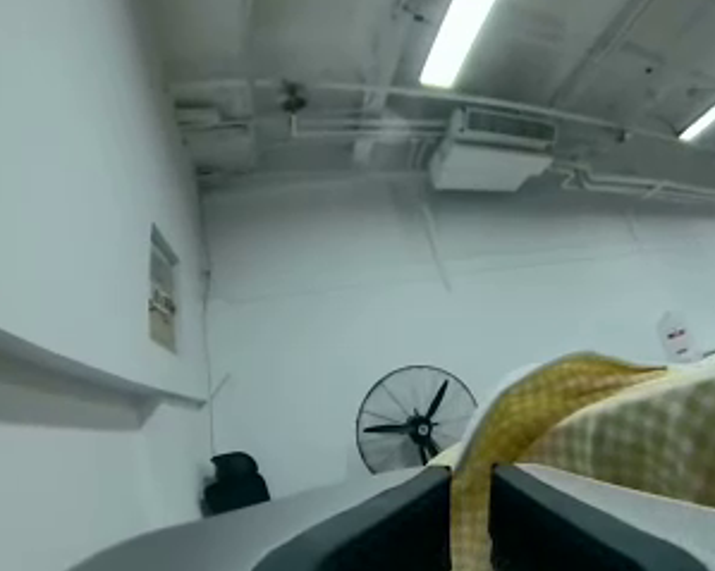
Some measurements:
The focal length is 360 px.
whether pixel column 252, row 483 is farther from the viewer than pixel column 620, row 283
No.
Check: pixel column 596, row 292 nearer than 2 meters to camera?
No.
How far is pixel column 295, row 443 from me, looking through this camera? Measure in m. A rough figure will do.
2.3 meters.
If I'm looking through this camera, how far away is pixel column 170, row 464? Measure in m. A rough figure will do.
1.7 meters.
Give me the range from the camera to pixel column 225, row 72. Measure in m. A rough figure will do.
2.0 meters.
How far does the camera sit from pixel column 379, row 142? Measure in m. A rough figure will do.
2.9 meters.
